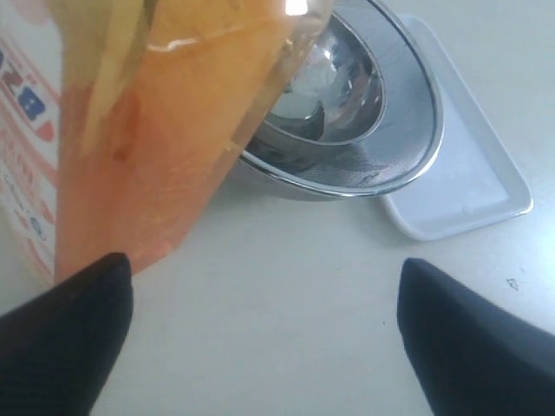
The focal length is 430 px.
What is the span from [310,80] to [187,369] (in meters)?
0.223

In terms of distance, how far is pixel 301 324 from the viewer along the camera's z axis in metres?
0.276

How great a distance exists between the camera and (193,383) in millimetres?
235

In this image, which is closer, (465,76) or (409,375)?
(409,375)

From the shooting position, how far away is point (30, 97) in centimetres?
10.6

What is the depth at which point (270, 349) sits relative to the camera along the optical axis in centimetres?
26.1

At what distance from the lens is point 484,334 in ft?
0.267

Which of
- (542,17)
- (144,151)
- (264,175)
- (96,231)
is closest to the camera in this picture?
(144,151)

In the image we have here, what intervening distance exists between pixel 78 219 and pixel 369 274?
0.741ft

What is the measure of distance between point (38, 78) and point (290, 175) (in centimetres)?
15.5

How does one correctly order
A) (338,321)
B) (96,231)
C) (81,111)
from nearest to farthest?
(81,111) < (96,231) < (338,321)

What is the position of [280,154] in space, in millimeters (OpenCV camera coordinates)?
(3, -22, 272)

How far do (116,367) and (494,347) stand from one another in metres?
0.201

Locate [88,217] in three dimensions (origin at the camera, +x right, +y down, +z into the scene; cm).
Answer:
(-6.4, 1.0, 14.6)

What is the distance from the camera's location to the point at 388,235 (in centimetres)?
34.4

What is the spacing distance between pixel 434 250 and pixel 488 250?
62 millimetres

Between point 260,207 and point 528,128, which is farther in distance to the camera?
point 528,128

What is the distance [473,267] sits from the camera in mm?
362

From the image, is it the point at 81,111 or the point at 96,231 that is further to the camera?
the point at 96,231

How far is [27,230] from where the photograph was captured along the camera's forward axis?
0.613 feet

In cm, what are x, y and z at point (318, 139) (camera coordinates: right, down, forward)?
(3.1, -3.6, 31.2)

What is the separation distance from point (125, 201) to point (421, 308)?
0.323ft

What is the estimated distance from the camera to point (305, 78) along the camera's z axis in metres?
0.335
